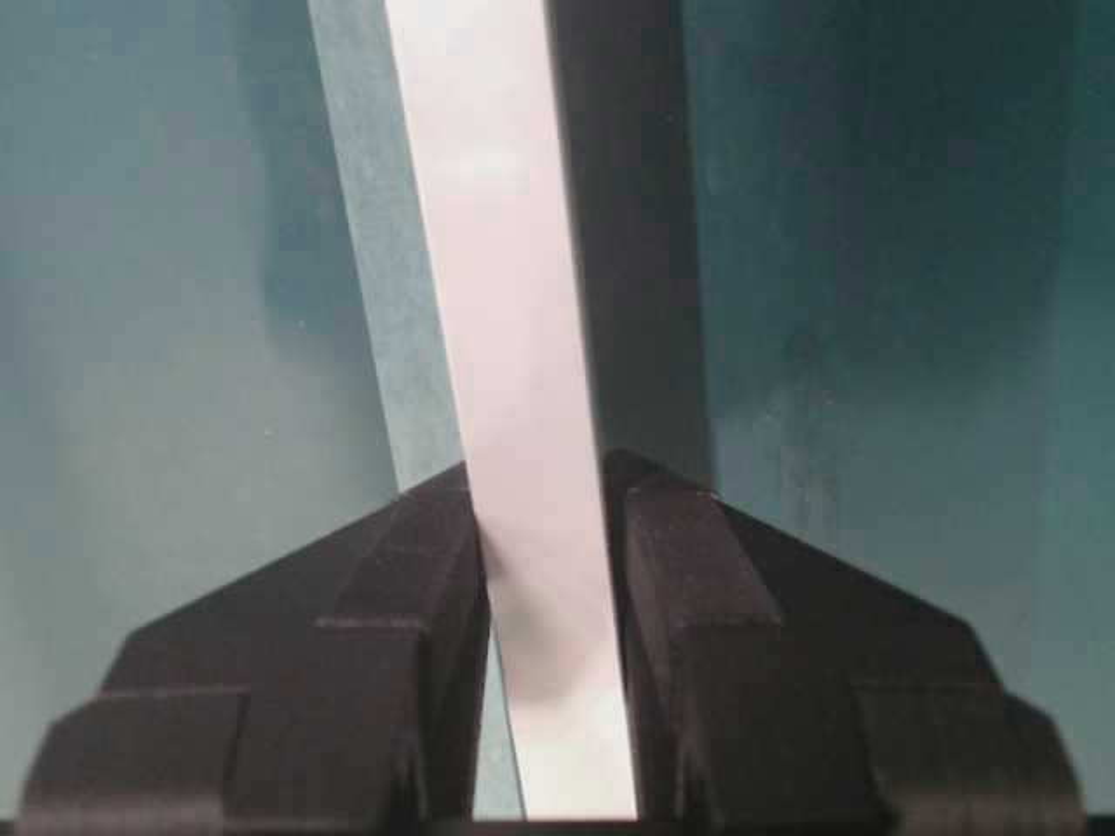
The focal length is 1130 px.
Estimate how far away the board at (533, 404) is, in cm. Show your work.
Actual size: about 1.4 cm
Edges: (457, 417), (590, 395)
Size in pixels = sqrt((590 - 457)^2 + (417 - 395)^2) = 135 px
Distance = focal length * actual size / size in pixels = 1130 * 1.4 / 135 = 11.7 cm
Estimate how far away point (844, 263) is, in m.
0.14
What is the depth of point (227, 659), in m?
0.08
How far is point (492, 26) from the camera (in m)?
0.10
